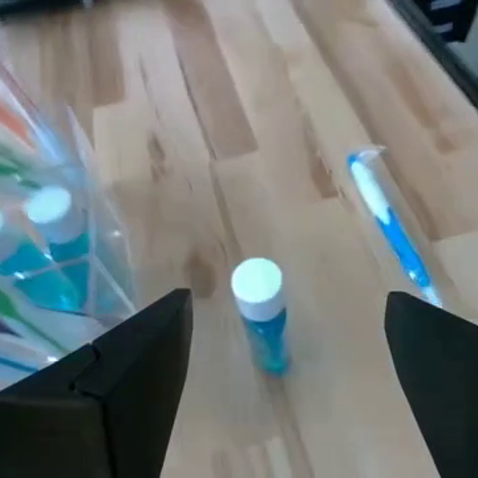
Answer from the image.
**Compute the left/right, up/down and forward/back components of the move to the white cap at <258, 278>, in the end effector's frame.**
left 0.8 centimetres, down 2.4 centimetres, forward 7.7 centimetres

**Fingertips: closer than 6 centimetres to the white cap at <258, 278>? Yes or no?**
no

